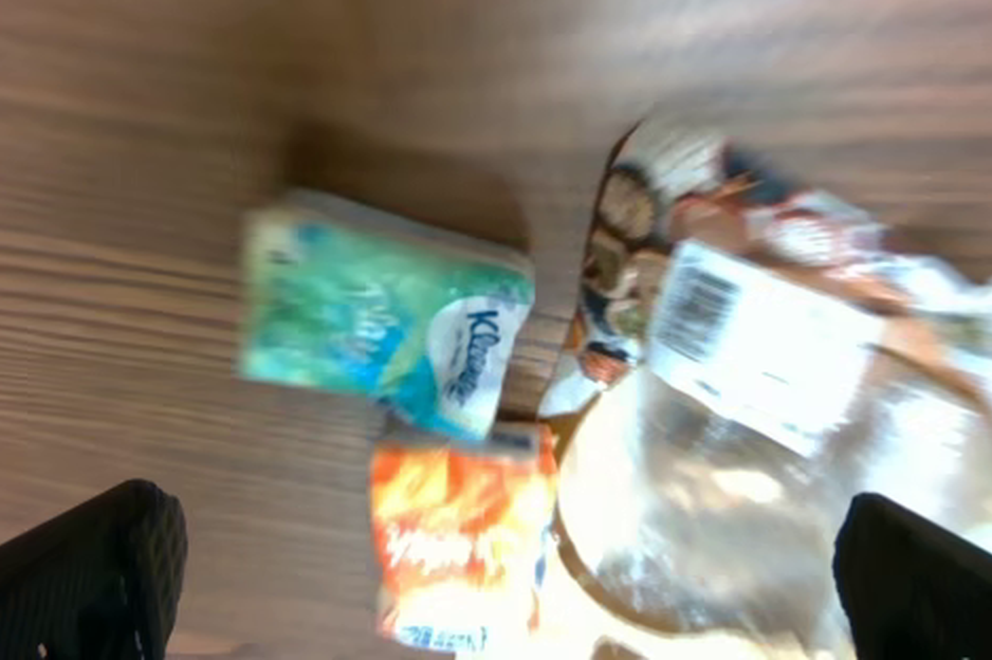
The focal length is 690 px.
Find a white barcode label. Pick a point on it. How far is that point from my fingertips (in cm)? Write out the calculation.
Where the fingertips would meet: pixel (498, 524), depth ~ 9.5 cm
White barcode label: pixel (762, 345), depth ~ 17.3 cm
Ahead = object depth - fingertip depth = 17.3 - 9.5 = 7.8 cm
Right of the fingertips ~ 6.6 cm
Down from the fingertips ~ -1.8 cm
Total distance = sqrt(ahead**2 + right**2 + down**2) = sqrt(7.8**2 + 6.6**2 + (-1.8)**2) = 10.4 cm
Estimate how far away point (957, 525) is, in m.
0.182
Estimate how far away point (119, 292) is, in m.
0.213
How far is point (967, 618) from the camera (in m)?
0.071
